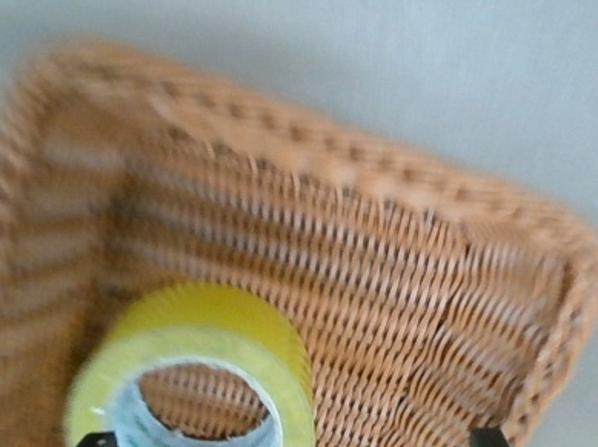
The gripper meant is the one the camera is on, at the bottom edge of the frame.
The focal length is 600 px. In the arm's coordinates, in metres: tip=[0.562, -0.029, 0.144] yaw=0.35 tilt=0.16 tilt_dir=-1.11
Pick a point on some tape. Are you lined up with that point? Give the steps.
Tape: at (215, 321)
Where the gripper would land: (303, 273)
Error right in the image ~ -0.037 m
Error up in the image ~ -0.007 m
Image right, in the arm's axes = (cos(yaw), sin(yaw)) = (cos(0.35), sin(0.35)) = (0.939, 0.343)
Image up, in the arm's axes = (-sin(yaw), cos(yaw)) = (-0.343, 0.939)
Move = error right * image right + error up * image up = -0.037 * (0.939, 0.343) + (-0.007) * (-0.343, 0.939) = (-0.032, -0.019) m
Target = tip + move = (0.562, -0.029) + (-0.032, -0.019) = (0.530, -0.048) m
Length of the move = sqrt((-0.032)**2 + (-0.019)**2) = 0.037 m
Lined up (within 0.02 m)? 0.037 >= 0.02, so no
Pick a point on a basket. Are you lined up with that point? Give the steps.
Basket: at (346, 152)
Where the gripper would land: (303, 273)
Error right in the image ~ 0.019 m
Error up in the image ~ 0.067 m
Image right, in the arm's axes = (cos(yaw), sin(yaw)) = (cos(0.35), sin(0.35)) = (0.939, 0.343)
Image up, in the arm's axes = (-sin(yaw), cos(yaw)) = (-0.343, 0.939)
Move = error right * image right + error up * image up = 0.019 * (0.939, 0.343) + 0.067 * (-0.343, 0.939) = (-0.005, 0.069) m
Target = tip + move = (0.562, -0.029) + (-0.005, 0.069) = (0.557, 0.040) m
Length of the move = sqrt((-0.005)**2 + 0.069**2) = 0.069 m
Lined up (within 0.02 m)? 0.069 >= 0.02, so no
